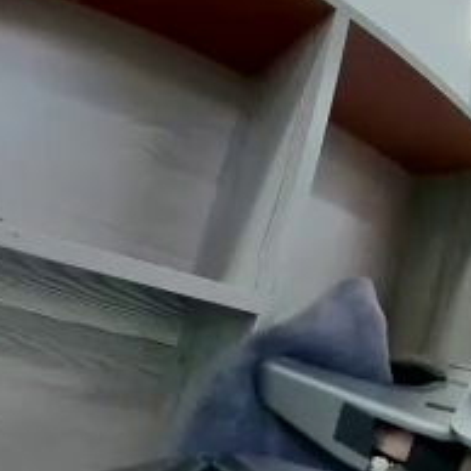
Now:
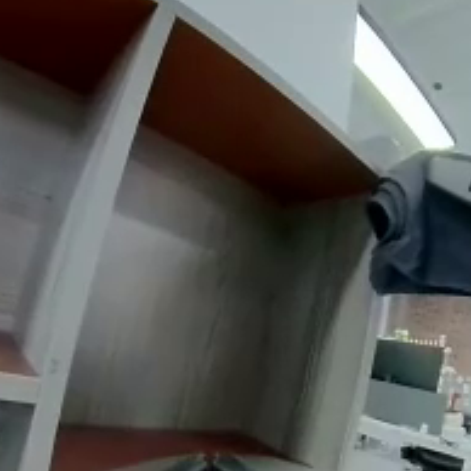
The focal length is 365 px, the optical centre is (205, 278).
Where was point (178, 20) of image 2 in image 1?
[352, 22]
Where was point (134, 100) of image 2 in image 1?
[327, 92]
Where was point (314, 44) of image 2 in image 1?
[436, 24]
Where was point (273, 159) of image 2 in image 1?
[410, 134]
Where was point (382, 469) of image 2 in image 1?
out of view
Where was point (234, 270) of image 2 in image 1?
[369, 234]
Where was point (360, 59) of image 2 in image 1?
out of view
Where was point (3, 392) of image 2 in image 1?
[237, 304]
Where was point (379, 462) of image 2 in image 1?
hidden
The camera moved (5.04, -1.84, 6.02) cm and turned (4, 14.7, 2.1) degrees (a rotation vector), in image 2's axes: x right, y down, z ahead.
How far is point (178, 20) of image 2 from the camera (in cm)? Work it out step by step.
Match in image 1: (352, 22)
Lens distortion: too large to triangulate
Estimated depth ≈ 18.2 cm
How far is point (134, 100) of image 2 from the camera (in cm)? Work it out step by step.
Match in image 1: (327, 92)
Lens distortion: too large to triangulate
Estimated depth ≈ 16.8 cm
